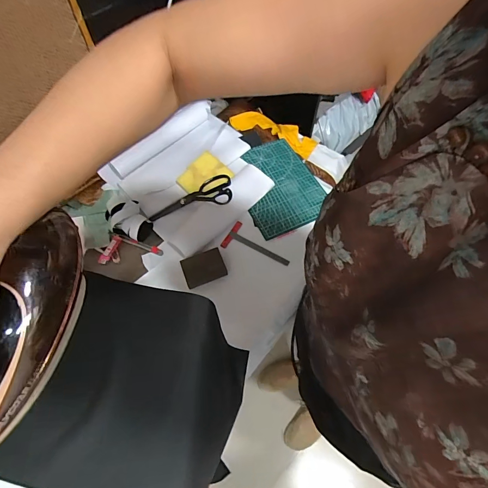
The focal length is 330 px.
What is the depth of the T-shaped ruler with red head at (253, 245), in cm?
82.7
